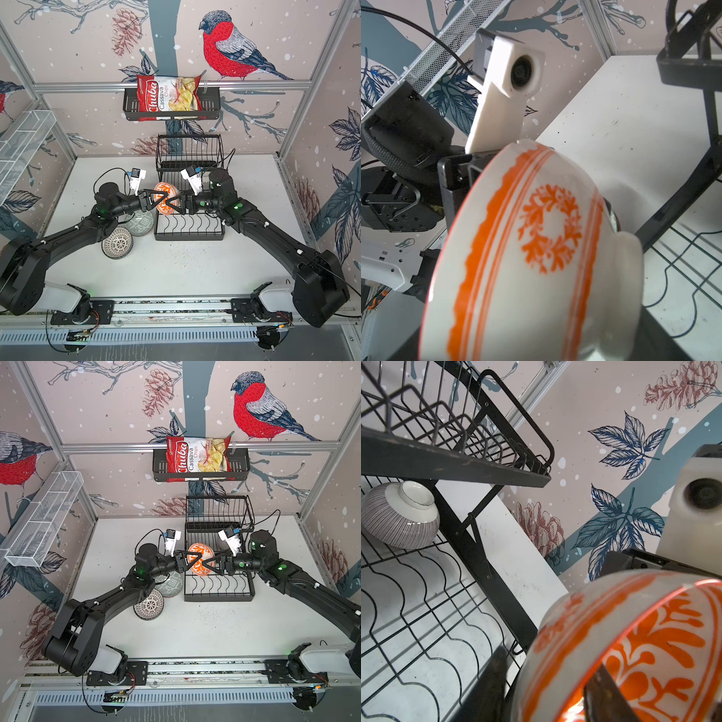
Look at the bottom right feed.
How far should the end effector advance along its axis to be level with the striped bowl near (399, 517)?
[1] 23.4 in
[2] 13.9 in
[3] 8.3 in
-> [3]
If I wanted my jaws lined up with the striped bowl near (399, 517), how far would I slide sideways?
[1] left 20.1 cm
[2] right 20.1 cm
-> [1]
